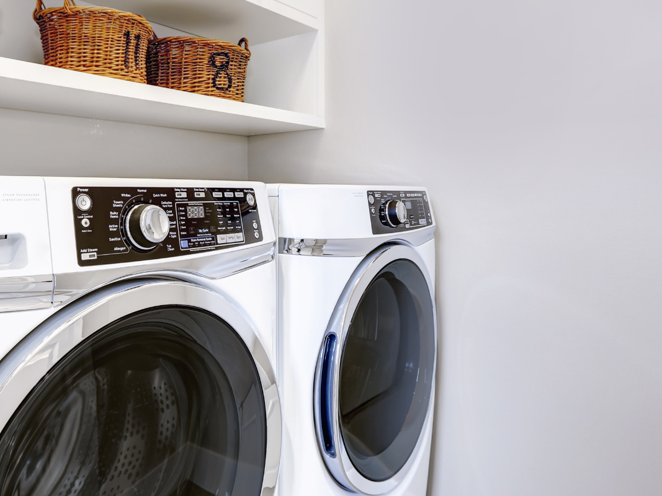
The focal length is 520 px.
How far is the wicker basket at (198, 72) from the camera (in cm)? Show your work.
Edges: (146, 54), (246, 70)
Physical size ≈ 26.5 cm
Apparent size = √((246 - 146)² + (70 - 54)²) = 101 px
Distance = focal length × physical size / apparent size = 520 × 26.5 / 101 = 136.4 cm
